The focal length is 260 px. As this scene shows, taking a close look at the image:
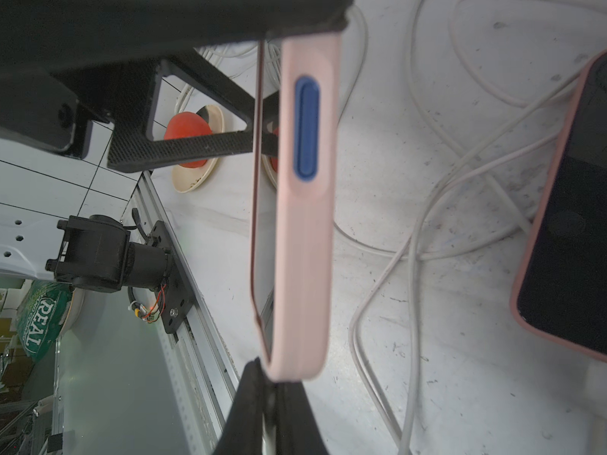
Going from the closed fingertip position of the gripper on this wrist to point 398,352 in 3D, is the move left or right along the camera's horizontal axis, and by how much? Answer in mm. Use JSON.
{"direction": "right", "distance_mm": 74}

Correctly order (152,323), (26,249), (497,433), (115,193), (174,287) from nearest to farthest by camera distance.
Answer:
(497,433) < (26,249) < (174,287) < (152,323) < (115,193)

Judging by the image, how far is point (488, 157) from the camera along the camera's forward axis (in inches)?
7.54

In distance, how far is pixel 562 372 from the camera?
0.150 meters

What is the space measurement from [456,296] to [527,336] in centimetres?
3.6

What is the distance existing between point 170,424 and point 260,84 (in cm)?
38.7

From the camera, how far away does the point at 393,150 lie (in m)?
0.231

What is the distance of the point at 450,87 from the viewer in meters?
0.218

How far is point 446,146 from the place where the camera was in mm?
209

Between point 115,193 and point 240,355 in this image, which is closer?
point 240,355

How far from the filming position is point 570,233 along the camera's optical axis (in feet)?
0.496

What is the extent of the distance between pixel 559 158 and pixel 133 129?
21.5 cm

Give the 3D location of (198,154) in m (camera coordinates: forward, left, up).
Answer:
(0.101, 0.044, 0.028)

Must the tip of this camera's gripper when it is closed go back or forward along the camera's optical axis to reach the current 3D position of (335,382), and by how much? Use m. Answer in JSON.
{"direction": "forward", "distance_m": 0.114}

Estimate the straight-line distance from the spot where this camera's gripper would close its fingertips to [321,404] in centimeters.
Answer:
14.4

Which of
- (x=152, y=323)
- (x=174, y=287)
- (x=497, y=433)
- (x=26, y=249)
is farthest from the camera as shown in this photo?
(x=152, y=323)

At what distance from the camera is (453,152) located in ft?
0.673

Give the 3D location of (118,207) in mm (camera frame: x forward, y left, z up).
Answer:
(589, 470, 47)

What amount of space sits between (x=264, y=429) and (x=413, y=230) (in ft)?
0.553

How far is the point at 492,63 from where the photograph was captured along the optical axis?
20.5 cm

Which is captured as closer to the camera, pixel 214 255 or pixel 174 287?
pixel 214 255

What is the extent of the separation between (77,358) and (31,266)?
460 millimetres

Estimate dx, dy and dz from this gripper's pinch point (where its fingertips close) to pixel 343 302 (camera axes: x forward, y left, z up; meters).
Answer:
(0.128, -0.040, -0.008)

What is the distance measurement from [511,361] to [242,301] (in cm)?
22.6

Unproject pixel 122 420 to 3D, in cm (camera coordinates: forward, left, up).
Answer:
(37.1, 29.0, -28.9)

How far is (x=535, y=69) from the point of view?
0.190 m

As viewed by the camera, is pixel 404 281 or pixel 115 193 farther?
pixel 115 193
